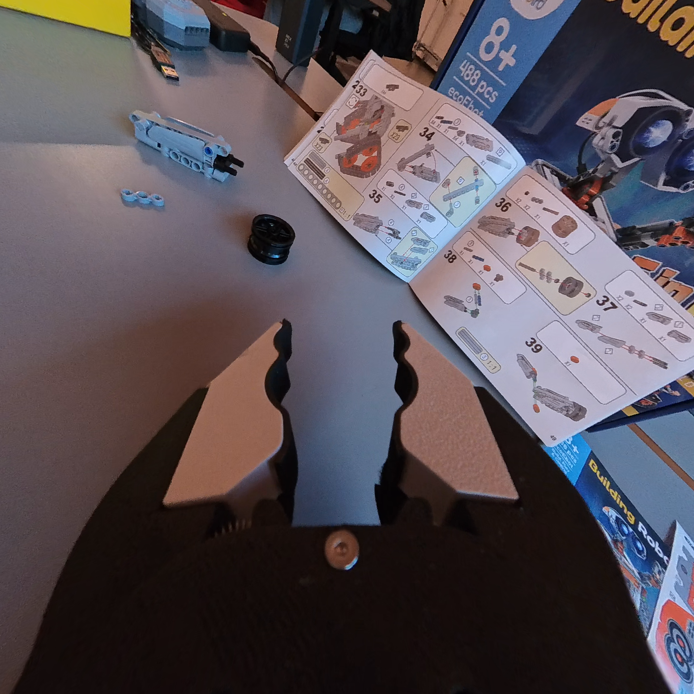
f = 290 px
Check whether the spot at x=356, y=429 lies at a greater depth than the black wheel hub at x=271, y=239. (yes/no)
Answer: no
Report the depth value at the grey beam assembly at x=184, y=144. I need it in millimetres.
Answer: From where the picture was taken, the grey beam assembly at x=184, y=144 is about 219 millimetres away.
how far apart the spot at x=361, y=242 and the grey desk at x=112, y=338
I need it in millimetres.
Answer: Straight-line distance, the spot at x=361, y=242 to the grey desk at x=112, y=338: 195 millimetres.
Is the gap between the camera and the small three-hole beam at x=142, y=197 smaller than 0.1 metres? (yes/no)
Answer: no
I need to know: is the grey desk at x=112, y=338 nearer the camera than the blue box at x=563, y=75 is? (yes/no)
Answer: yes
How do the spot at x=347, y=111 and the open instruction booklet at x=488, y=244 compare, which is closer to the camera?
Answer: The nearer to the camera, of the spot at x=347, y=111 and the open instruction booklet at x=488, y=244, is the open instruction booklet at x=488, y=244.
